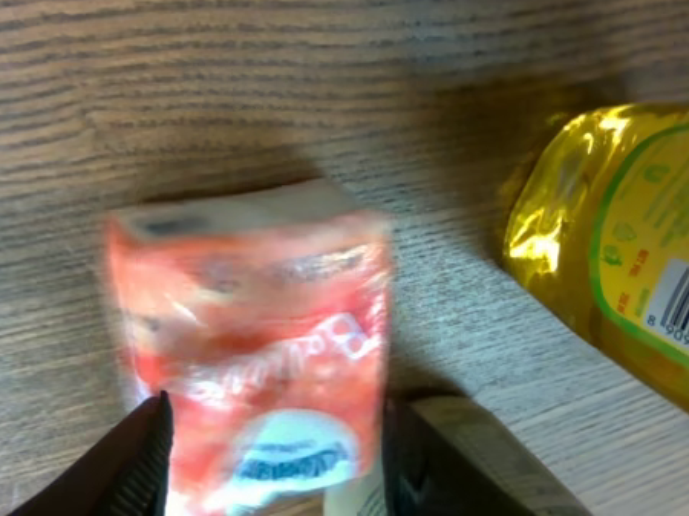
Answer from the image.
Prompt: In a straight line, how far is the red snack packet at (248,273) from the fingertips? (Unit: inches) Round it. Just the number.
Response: 1

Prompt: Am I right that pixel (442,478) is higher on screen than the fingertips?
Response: no

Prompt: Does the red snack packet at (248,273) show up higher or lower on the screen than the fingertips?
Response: higher

